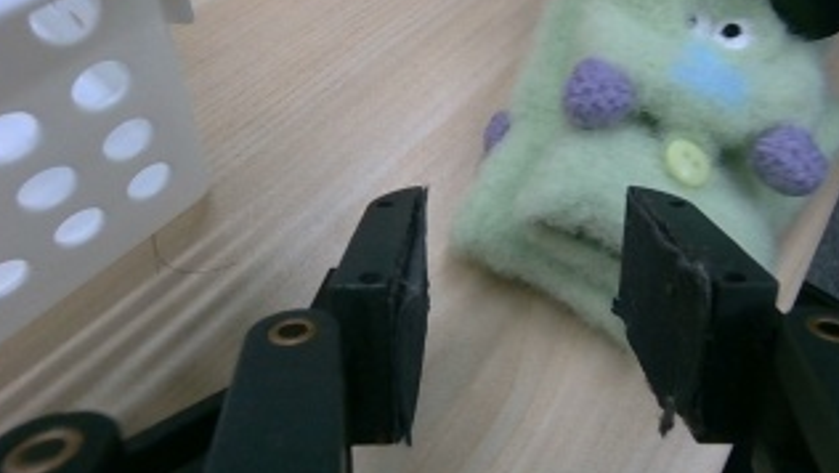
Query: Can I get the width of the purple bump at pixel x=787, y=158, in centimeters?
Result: My estimate is 1.6 cm.
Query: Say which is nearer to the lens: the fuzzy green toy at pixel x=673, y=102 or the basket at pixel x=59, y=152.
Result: The basket is nearer.
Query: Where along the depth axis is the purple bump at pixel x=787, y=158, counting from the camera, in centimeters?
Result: The depth is 12.5 cm.
